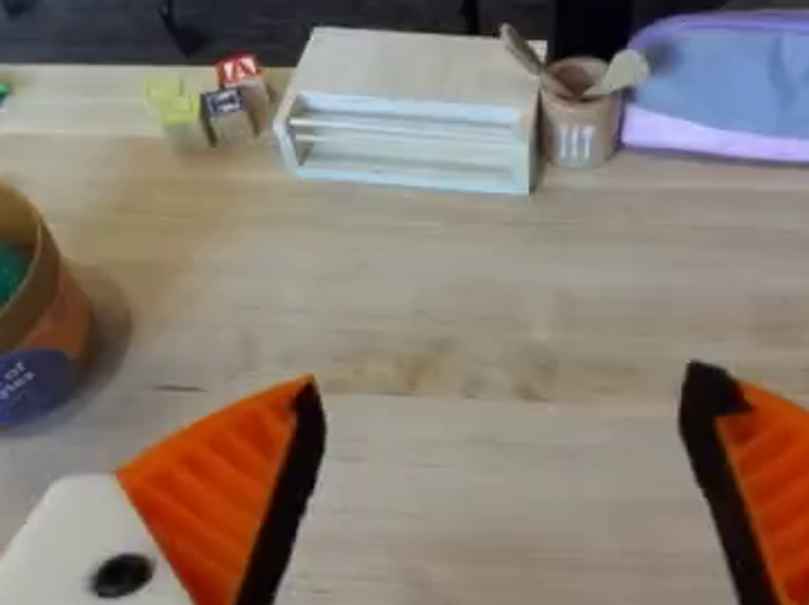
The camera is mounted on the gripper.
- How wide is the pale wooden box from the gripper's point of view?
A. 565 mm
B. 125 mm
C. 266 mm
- B
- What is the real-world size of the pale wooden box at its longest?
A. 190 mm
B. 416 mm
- A
